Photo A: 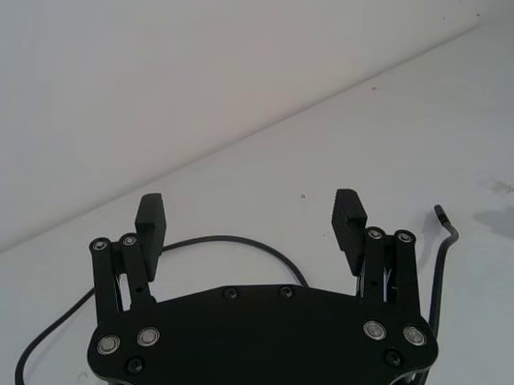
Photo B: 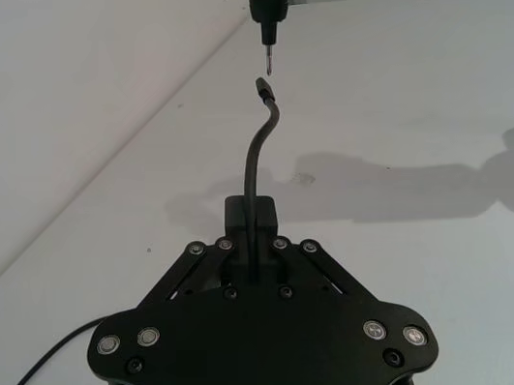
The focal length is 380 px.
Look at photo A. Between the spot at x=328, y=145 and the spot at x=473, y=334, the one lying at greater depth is the spot at x=328, y=145.
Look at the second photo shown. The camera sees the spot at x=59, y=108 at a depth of 47.7 centimetres.
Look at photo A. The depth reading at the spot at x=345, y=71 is 61.4 centimetres.
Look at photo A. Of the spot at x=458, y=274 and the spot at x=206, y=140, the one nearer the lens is the spot at x=458, y=274.
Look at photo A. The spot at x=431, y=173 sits 41.1 centimetres from the camera.
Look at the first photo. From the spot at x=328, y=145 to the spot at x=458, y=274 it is 24.2 centimetres.
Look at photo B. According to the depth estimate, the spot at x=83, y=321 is 35.3 centimetres from the camera.
